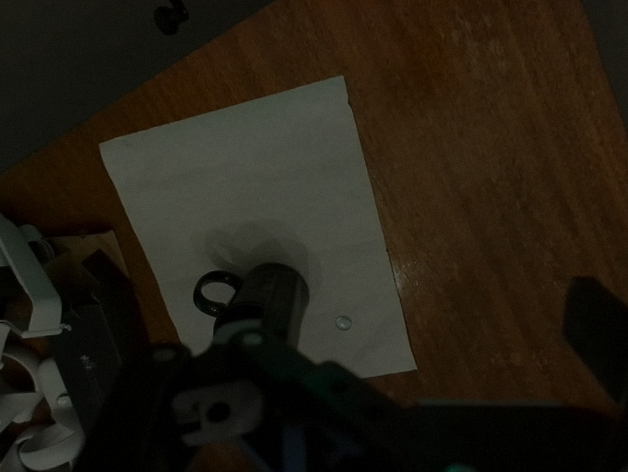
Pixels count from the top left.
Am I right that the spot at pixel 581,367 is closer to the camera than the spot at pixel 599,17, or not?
yes
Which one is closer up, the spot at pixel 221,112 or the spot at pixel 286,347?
the spot at pixel 286,347
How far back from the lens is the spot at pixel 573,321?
151 mm
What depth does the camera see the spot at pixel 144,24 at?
1257 mm
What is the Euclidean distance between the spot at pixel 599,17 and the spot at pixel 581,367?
898 mm
